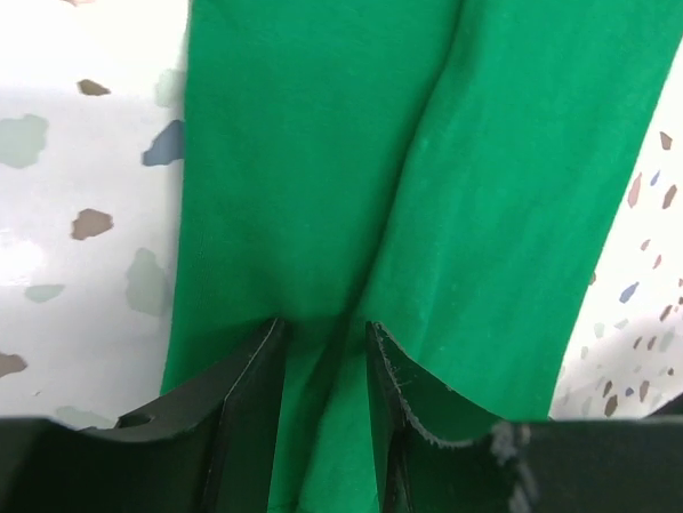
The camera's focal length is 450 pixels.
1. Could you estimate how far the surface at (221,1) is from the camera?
113 millimeters
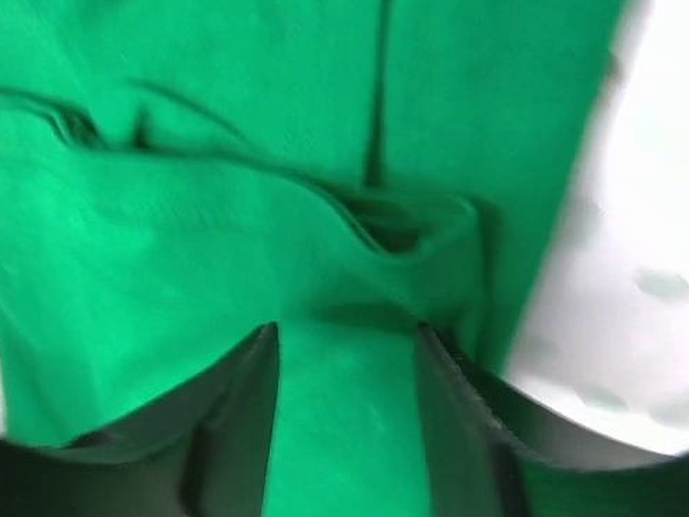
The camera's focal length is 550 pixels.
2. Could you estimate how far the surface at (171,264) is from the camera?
173 millimeters
